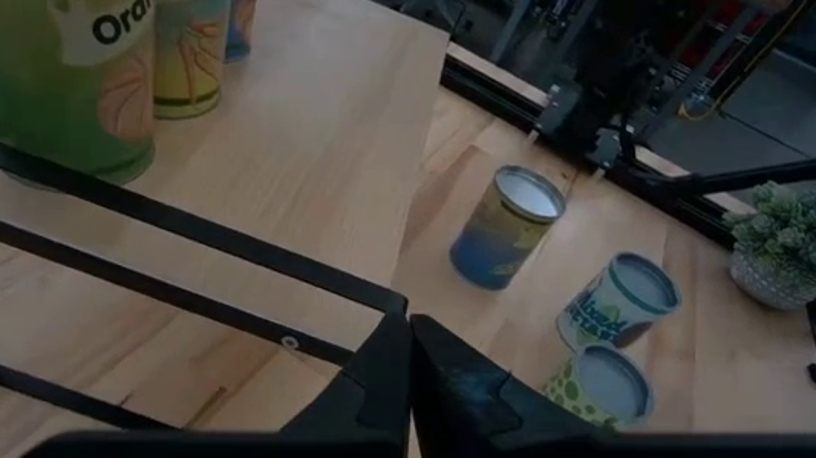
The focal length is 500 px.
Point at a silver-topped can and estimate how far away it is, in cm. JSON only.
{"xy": [521, 206], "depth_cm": 41.1}
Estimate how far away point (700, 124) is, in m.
3.645
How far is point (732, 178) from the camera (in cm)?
64.7
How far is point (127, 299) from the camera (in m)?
0.355
